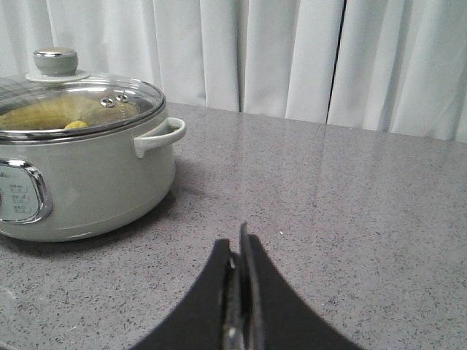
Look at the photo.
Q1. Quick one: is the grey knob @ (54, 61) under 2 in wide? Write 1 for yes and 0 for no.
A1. 1

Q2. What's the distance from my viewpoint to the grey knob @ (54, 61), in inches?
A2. 18.1

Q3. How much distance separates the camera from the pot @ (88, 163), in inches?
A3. 14.2

